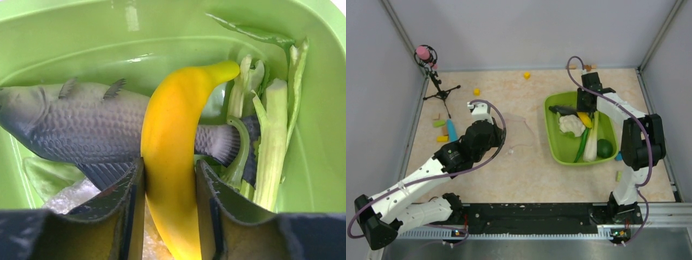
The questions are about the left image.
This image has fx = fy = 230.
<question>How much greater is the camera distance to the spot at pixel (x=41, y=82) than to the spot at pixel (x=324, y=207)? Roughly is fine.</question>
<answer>3 centimeters</answer>
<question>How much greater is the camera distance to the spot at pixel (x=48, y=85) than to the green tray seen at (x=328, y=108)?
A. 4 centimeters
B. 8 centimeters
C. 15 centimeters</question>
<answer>A. 4 centimeters</answer>
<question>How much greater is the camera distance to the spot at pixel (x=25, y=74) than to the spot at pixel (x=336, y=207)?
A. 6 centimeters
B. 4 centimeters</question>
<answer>B. 4 centimeters</answer>
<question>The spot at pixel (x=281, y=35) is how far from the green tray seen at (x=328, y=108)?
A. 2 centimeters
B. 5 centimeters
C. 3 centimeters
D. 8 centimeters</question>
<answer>B. 5 centimeters</answer>
